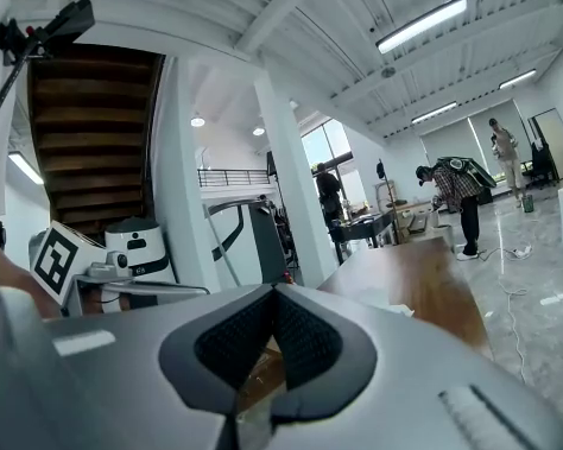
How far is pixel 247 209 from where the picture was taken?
1.656 meters

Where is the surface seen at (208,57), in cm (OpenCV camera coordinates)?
(-67.0, -151.6, 113.5)

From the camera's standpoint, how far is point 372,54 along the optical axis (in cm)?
163.7

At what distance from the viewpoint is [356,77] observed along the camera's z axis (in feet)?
7.097

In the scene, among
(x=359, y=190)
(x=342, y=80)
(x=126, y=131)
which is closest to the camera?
(x=126, y=131)

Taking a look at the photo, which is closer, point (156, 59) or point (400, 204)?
point (156, 59)

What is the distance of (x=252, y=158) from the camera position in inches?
311.28

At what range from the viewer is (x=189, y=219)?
3.515 feet

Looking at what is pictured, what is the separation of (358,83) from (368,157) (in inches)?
161.36

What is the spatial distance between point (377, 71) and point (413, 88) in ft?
4.645

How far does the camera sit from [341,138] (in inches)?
257.77

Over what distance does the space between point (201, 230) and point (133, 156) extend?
1.678m

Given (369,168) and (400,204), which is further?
(369,168)

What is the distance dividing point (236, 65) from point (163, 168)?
1.306m

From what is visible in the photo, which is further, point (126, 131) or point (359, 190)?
point (359, 190)

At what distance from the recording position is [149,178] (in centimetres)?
233.8

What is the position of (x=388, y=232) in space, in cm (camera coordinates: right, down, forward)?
(221.1, 19.6, 343.9)

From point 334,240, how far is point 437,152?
509.0 cm

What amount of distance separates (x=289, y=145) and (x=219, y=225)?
942 mm

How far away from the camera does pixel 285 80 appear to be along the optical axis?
1.754m

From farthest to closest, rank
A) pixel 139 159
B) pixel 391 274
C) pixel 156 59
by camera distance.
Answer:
pixel 139 159 > pixel 156 59 > pixel 391 274

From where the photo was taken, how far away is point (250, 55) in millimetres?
1306

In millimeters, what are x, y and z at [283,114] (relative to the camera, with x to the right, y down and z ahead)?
(25, -1048, 1505)
